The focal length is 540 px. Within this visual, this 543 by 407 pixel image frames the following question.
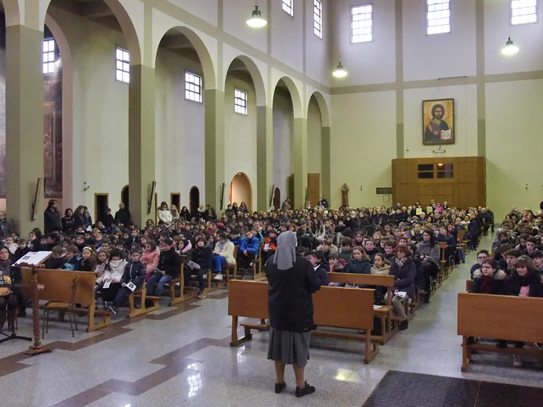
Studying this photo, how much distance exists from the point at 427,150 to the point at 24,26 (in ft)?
65.6

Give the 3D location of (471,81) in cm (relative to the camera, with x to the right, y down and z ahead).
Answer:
(966, -593, 2557)

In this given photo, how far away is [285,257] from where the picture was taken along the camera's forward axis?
4.93 m

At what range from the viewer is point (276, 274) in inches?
196

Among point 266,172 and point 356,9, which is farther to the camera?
point 356,9

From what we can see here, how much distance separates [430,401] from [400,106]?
23605 millimetres

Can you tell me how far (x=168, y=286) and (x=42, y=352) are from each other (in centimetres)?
367

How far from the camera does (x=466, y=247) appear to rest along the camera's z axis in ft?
53.1

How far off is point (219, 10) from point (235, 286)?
44.4 feet

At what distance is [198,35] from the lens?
55.3 ft

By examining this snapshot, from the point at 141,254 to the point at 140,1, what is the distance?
8.19 metres

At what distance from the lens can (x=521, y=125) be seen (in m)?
24.8

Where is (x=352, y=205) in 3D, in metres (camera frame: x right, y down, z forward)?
(4.29, 0.10, 28.15)

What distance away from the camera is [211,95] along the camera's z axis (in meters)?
17.8

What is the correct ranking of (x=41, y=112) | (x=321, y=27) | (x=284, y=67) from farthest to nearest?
(x=321, y=27), (x=284, y=67), (x=41, y=112)

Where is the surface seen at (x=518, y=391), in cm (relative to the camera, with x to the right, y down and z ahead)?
(235, 180, 503)

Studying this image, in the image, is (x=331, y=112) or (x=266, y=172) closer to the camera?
(x=266, y=172)

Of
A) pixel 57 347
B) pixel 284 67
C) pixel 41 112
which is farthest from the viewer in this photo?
pixel 284 67

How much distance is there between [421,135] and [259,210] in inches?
430

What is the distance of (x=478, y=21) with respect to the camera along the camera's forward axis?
25251mm

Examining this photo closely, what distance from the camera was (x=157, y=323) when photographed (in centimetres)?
801

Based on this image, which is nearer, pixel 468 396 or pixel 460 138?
pixel 468 396

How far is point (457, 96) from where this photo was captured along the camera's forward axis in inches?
1019
